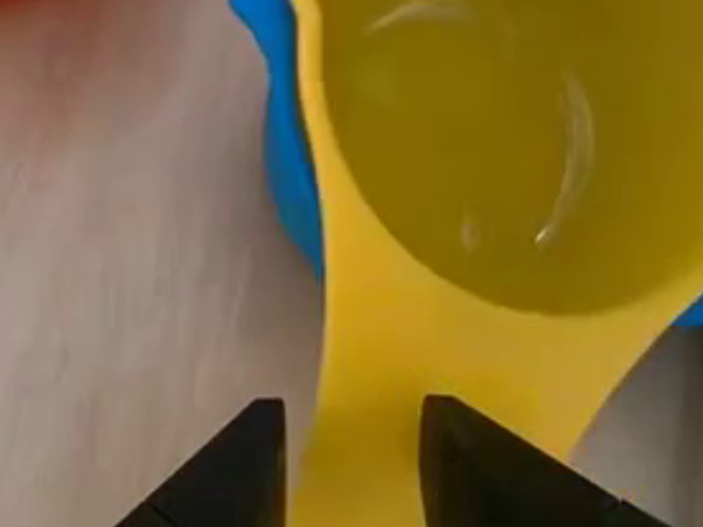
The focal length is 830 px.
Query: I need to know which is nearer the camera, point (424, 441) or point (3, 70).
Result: point (424, 441)
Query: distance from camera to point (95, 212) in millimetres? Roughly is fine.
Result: 151 mm
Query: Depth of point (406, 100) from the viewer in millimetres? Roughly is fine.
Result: 142 mm
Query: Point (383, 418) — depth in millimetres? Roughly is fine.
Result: 111 mm
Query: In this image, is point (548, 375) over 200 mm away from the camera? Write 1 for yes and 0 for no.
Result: 0
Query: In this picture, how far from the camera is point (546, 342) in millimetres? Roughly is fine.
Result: 110 mm
